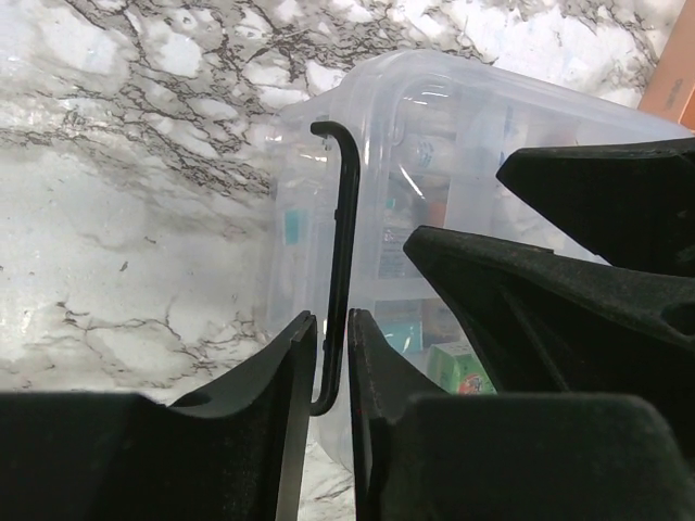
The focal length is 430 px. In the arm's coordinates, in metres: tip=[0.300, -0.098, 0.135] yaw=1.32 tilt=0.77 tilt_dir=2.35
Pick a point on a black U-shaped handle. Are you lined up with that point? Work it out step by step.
Black U-shaped handle: at (349, 190)
Spot straight below the gripper: (330, 319)
Offset right in the image ≈ 0.005 m
Offset up in the image ≈ 0.045 m
Image right, in the arm's axes = (cos(yaw), sin(yaw)) = (cos(1.32), sin(1.32)) = (0.248, 0.969)
Image up, in the arm's axes = (-sin(yaw), cos(yaw)) = (-0.969, 0.248)
Move = offset right × image right + offset up × image up = 0.005 × (0.248, 0.969) + 0.045 × (-0.969, 0.248) = (-0.042, 0.016) m
Target = tip + move = (0.300, -0.098) + (-0.042, 0.016) = (0.258, -0.082) m
Length of the move = √((-0.042)² + 0.016²) = 0.045 m
Lined up (within 0.02 m)? 0.045 ≥ 0.02, so no
